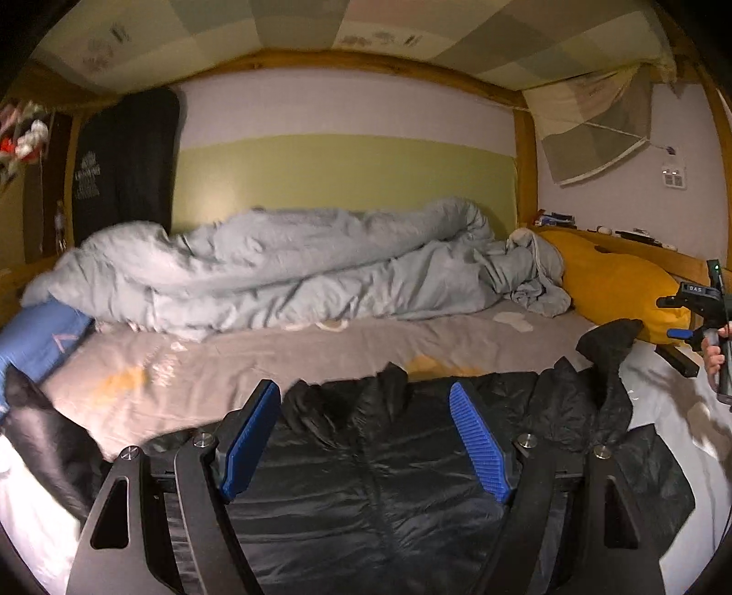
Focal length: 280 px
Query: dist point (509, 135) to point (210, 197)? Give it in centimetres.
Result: approximately 134.4 centimetres
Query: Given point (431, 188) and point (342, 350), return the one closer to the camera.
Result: point (342, 350)
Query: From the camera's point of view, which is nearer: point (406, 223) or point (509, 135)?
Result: point (406, 223)
